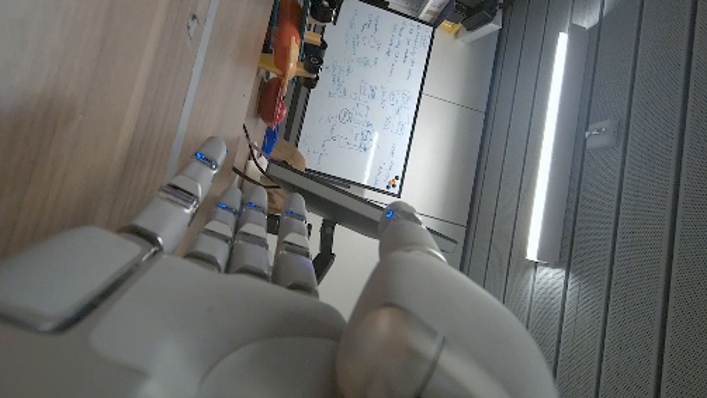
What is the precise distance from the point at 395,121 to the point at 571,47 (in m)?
0.980

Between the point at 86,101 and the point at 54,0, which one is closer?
the point at 54,0

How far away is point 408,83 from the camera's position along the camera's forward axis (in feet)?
7.263

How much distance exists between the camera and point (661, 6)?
1541mm

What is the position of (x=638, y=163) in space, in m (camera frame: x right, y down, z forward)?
(1.186, -0.138, 1.490)

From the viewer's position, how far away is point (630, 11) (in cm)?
167.3

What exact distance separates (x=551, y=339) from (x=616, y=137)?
3.047 ft

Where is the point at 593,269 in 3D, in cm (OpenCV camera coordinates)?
(106.6, 29.3, 156.5)

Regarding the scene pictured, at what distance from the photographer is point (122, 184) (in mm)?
168

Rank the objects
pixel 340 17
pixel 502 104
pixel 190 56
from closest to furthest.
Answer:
pixel 190 56
pixel 340 17
pixel 502 104

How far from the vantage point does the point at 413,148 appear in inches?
95.97

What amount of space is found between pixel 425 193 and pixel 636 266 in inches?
48.20

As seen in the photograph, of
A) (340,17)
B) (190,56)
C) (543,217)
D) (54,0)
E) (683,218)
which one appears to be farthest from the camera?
(340,17)

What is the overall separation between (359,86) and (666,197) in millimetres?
1556

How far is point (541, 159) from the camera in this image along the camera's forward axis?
1.821 m

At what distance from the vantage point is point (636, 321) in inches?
53.65

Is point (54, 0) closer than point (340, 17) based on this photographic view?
Yes

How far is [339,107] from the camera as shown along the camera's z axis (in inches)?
82.70

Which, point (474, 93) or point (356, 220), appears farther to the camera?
point (474, 93)

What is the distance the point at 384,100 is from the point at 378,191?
57.9cm

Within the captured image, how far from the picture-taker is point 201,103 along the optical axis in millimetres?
269

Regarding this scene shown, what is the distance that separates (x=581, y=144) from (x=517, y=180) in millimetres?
418

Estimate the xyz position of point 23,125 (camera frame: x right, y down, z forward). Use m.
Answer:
(-0.116, -0.024, 0.094)
